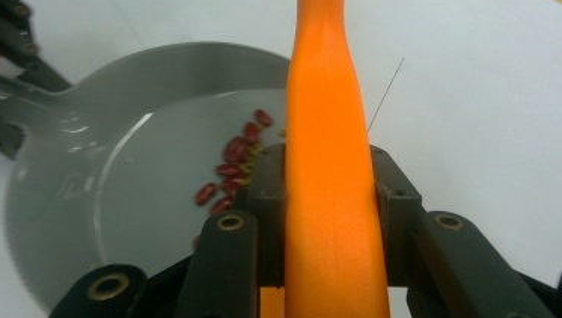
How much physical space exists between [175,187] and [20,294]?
91 mm

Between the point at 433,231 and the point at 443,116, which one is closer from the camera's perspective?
the point at 433,231

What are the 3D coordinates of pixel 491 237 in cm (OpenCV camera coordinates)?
(11.1, 4.1, 16.8)

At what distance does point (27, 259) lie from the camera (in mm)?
157

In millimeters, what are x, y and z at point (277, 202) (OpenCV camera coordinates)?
(-1, 10, 77)

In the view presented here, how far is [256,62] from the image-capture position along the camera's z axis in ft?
0.728

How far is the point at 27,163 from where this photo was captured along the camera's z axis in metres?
0.173

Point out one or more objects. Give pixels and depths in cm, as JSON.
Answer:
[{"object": "beans", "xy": [231, 169], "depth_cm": 19.7}, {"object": "pan", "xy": [109, 175], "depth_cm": 20.5}, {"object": "handle", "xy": [329, 159], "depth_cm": 8.7}]

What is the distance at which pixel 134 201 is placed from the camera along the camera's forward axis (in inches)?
7.64

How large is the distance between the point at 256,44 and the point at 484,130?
0.173 metres

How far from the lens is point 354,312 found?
0.067m

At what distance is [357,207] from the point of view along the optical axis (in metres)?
0.079

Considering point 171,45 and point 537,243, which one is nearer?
point 537,243

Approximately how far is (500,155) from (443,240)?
0.163 m

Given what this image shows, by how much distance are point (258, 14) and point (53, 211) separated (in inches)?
8.16

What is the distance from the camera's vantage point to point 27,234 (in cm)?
16.2

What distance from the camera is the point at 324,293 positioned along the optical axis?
69mm

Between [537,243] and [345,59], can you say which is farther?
[537,243]
